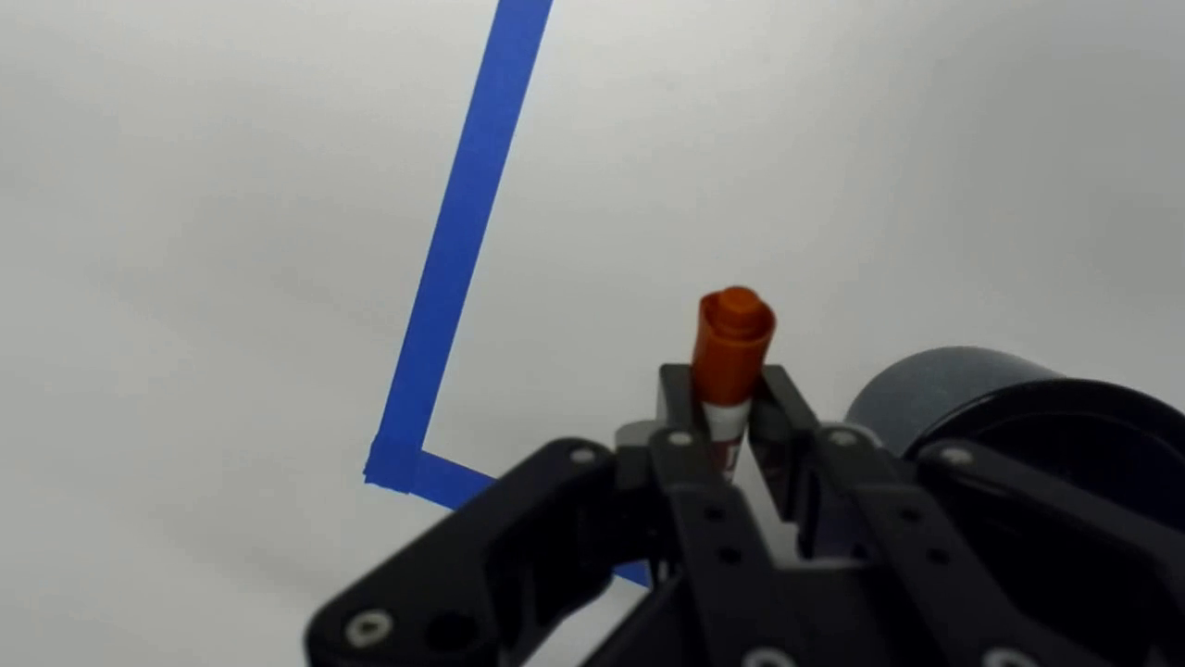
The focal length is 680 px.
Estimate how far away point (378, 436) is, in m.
0.342
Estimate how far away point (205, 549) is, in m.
0.375
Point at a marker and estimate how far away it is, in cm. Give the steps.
Pixel: (734, 334)
Opposite edges: (692, 370), (753, 387)
Size in pixels = √((753 - 692)² + (387 - 370)²) = 63 px
True size ≈ 1.5 cm
Distance from the camera = focal length · true size / size in pixels = 680 · 1.5 / 63 = 16.2 cm
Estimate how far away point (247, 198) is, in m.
0.335
